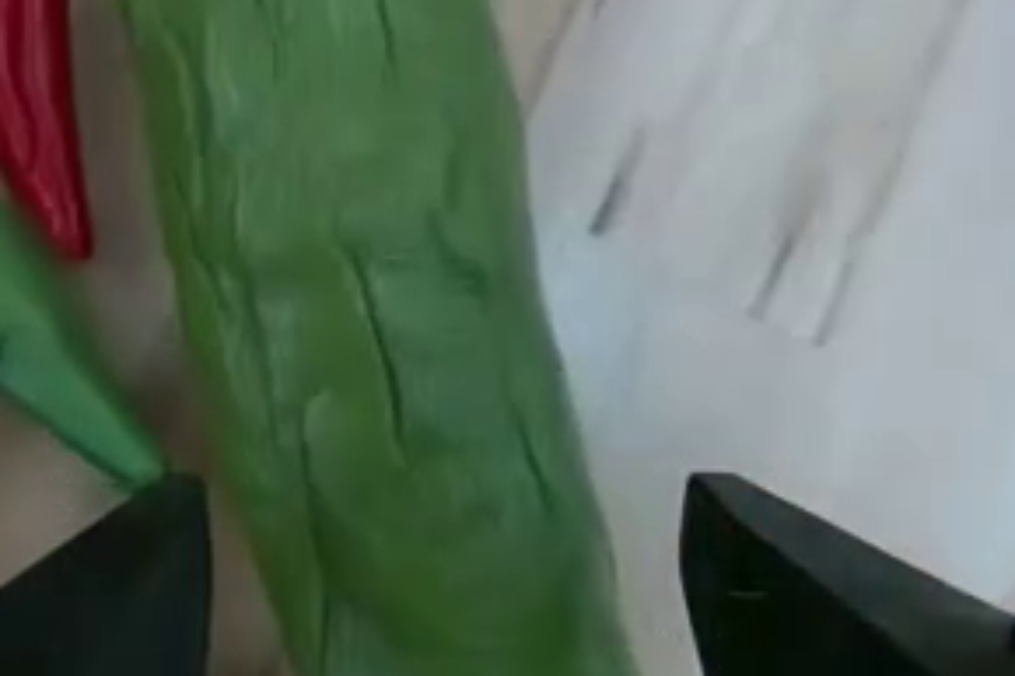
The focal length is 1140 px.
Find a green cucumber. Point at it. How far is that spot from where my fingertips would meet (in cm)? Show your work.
Where the fingertips would meet: at (460, 529), depth ~ 10.9 cm
Green cucumber: at (348, 225), depth ~ 11.9 cm
Forward = object depth - fingertip depth = 11.9 - 10.9 = 1.0 cm
Right of the fingertips ~ -1.1 cm
Down from the fingertips ~ -3.0 cm
Distance = sqrt(forward**2 + right**2 + down**2) = sqrt(1.0**2 + (-1.1)**2 + (-3.0)**2) = 3.3 cm
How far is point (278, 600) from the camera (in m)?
0.12
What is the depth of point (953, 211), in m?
0.17
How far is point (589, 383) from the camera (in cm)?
16.1
